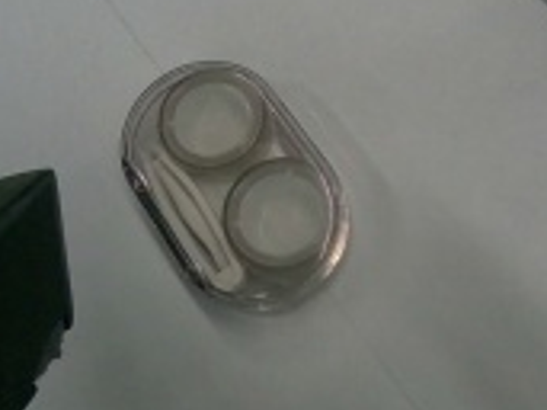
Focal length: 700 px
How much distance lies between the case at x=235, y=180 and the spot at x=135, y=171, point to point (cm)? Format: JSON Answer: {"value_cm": 2.5}
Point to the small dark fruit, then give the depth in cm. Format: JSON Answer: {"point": null, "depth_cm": null}
